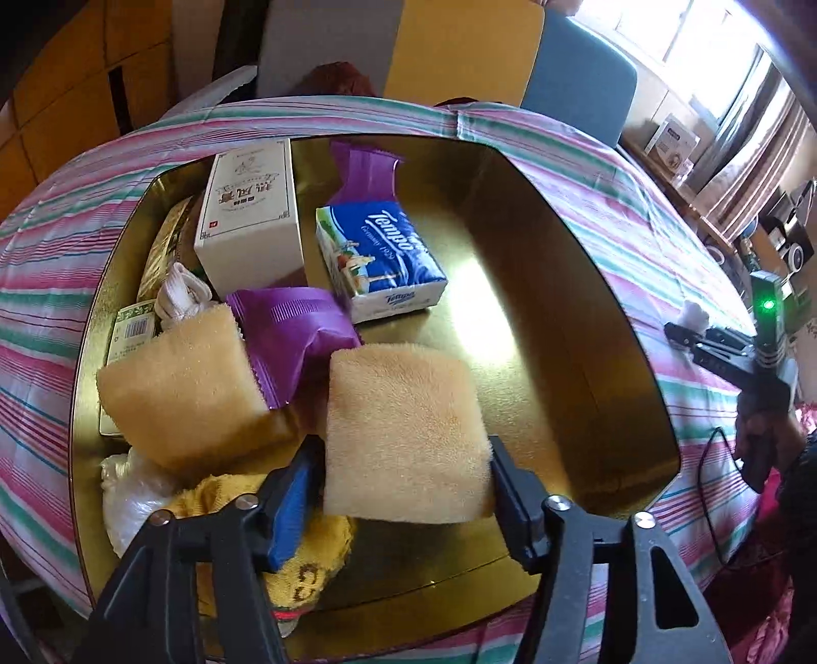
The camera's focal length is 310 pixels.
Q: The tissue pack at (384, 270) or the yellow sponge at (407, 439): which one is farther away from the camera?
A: the tissue pack
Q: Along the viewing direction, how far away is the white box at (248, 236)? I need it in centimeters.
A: approx. 12.5 cm
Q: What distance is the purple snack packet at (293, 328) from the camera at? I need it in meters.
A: approx. 0.120 m
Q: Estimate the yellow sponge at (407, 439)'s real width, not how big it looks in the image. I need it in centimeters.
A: approx. 5.5 cm
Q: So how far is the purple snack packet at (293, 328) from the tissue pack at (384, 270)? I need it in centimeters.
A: approx. 5.6 cm
